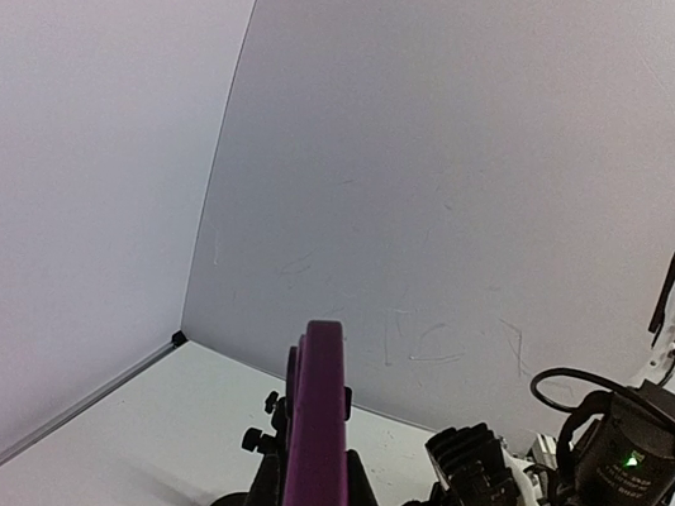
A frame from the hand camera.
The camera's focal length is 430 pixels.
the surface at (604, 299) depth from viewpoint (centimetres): 67.0
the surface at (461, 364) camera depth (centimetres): 73.6
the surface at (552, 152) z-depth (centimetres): 64.7
